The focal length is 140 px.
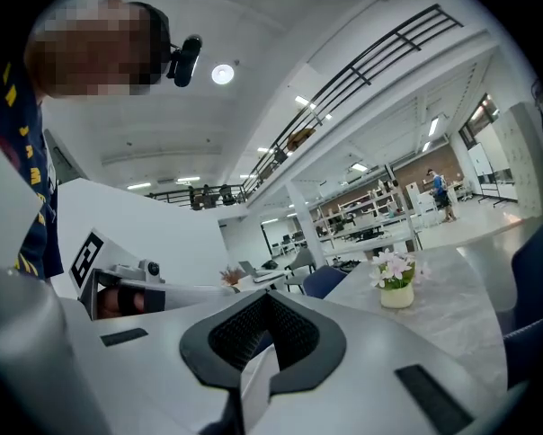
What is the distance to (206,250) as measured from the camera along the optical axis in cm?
269.2

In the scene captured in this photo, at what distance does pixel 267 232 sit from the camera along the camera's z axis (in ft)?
22.788

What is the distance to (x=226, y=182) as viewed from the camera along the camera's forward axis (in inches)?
283.42

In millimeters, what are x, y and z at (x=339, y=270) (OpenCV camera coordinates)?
(483, 373, 867)

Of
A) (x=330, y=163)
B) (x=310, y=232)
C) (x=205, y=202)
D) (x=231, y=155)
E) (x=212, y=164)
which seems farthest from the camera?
(x=212, y=164)

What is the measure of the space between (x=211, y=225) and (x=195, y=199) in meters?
2.347

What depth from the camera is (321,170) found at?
155.90 inches

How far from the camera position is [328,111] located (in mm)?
2392

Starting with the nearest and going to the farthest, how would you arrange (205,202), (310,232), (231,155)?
(310,232), (205,202), (231,155)

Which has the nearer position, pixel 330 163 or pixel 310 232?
pixel 310 232

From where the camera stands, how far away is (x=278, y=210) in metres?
6.621

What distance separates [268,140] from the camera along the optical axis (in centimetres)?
599.1

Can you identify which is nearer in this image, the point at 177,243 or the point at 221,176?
the point at 177,243

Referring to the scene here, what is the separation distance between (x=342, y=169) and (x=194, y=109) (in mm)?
5484

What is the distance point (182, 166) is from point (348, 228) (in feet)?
23.992

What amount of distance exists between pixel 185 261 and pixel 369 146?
5327 mm

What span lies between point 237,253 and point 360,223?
4.818 m

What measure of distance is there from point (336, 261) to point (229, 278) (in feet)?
9.138

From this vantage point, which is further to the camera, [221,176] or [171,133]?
[221,176]

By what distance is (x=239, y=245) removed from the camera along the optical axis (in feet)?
19.070

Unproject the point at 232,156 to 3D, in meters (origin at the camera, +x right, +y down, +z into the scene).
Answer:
(-1.737, -2.745, 5.737)

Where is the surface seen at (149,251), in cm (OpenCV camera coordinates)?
(-229.3, 60.7, 198.6)

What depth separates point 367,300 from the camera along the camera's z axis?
0.443 m
